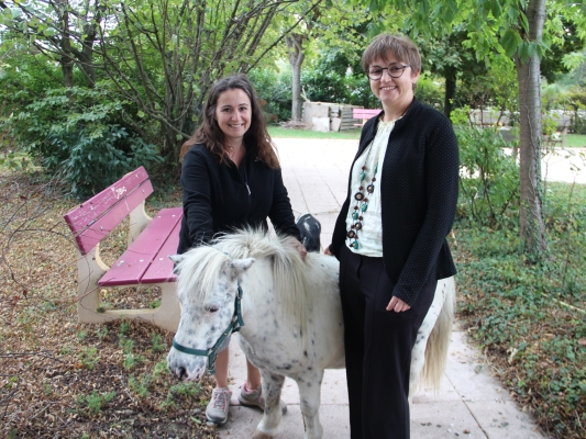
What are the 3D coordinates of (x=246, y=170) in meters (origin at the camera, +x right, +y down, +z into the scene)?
(-0.25, -0.26, 2.63)

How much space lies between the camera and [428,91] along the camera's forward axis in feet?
60.2

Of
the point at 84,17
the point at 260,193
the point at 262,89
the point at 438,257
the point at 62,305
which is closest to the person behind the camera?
the point at 438,257

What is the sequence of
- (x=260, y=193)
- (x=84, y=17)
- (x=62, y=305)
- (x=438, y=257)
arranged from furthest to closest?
(x=84, y=17)
(x=62, y=305)
(x=260, y=193)
(x=438, y=257)

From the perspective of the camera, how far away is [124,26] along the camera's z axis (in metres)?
6.24

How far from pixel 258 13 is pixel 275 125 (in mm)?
14003

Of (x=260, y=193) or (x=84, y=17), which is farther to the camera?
(x=84, y=17)

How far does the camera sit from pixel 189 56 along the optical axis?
23.1 feet

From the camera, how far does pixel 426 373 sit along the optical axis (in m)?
2.88

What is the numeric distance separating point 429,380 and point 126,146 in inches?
264

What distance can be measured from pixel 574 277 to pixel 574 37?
9900 mm

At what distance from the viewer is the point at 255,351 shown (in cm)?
233

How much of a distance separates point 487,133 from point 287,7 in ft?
10.5

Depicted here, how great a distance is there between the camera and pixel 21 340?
364 centimetres

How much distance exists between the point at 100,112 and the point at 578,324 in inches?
249

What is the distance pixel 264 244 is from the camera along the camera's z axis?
7.30ft

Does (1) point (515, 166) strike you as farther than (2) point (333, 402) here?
Yes

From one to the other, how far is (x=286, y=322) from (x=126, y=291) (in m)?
2.93

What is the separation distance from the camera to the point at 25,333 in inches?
147

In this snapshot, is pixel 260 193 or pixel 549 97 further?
pixel 549 97

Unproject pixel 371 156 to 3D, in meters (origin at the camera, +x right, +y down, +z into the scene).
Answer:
(0.35, -0.28, 2.19)

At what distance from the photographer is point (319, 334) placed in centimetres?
243

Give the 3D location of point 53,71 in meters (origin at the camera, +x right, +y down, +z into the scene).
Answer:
(-3.81, -2.35, 7.80)
